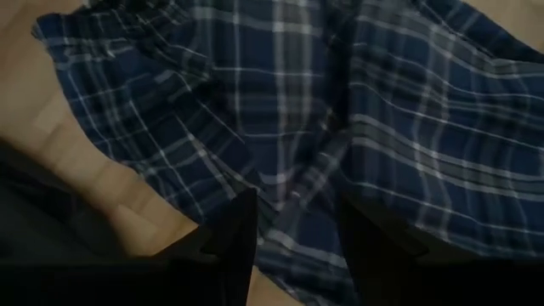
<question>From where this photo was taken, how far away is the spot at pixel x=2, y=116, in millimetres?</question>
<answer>~254mm</answer>
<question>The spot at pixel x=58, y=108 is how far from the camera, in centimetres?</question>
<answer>~25.6cm</answer>
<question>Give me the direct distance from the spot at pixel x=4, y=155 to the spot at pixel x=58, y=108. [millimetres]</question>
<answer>~57mm</answer>
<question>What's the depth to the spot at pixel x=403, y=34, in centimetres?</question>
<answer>~23.1cm</answer>
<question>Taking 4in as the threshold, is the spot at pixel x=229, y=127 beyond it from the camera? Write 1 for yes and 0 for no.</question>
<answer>1</answer>
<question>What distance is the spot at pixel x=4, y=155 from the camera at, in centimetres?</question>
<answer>~22.6cm</answer>
